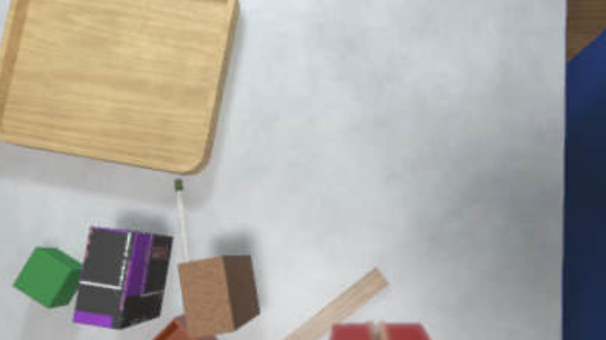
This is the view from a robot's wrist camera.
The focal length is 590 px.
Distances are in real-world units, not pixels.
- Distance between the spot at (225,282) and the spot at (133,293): 9.2 cm
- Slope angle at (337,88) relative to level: 0°
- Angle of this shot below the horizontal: 81°
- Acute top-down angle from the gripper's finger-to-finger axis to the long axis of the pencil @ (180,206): 82°
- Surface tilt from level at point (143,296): 90°
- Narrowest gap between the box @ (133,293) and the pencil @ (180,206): 0.7 cm
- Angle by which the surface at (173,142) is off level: 0°
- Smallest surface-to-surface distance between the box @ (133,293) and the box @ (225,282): 4.3 cm
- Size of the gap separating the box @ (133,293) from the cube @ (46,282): 3.5 cm
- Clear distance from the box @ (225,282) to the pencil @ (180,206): 2.1 cm
